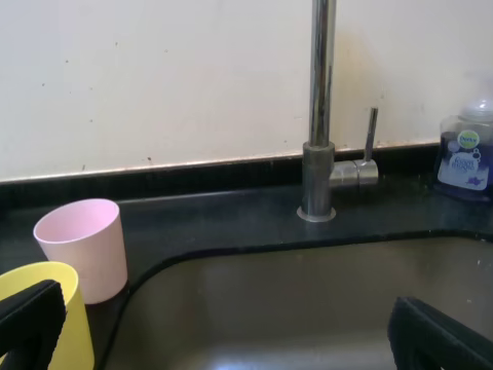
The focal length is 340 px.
Input: If the pink cup got shoved away from the soap bottle near x=478, y=135, would it move to the right from the camera's view?
Output: no
Input: To crop the pink cup out of this picture while leaving the faucet in, which edge, left or right, should the crop come from?
Output: left
Input: If the faucet slid steadily leftward across the picture while the soap bottle near x=478, y=135 stayed put, would their side-to-side gap shrink at first?
Output: no
